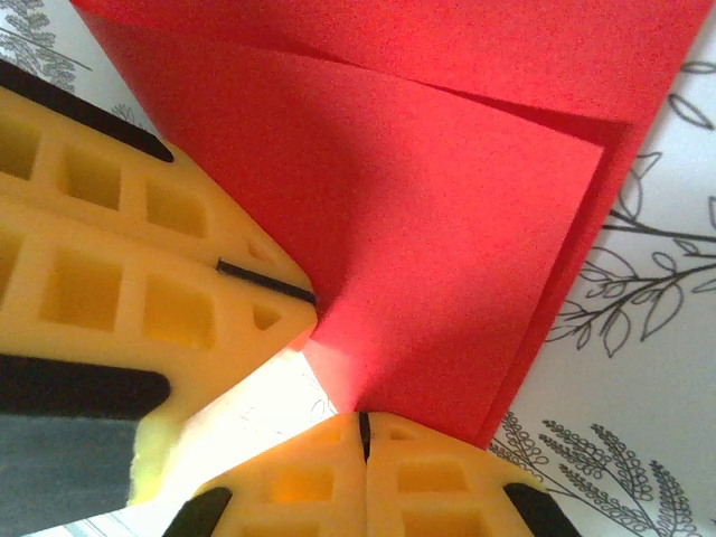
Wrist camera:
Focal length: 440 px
Relative to the camera, is point (433, 406) nearer than point (140, 330)? Write 1 for yes and 0 for no.
0
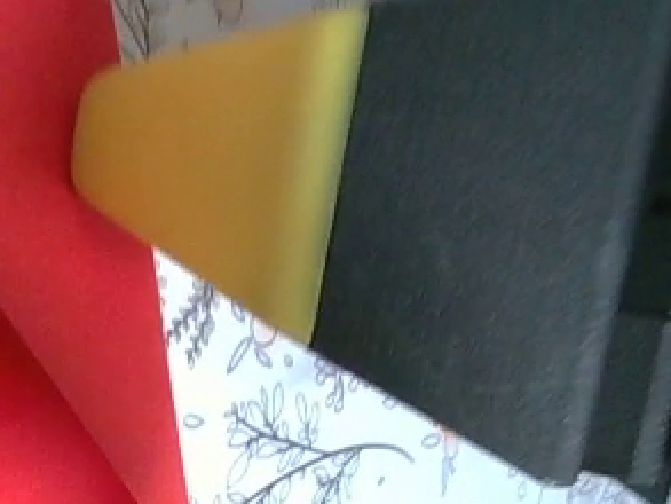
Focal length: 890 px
Relative to the camera, is point (154, 305) nearer than point (275, 46)? Write 1 for yes and 0 for no.
0
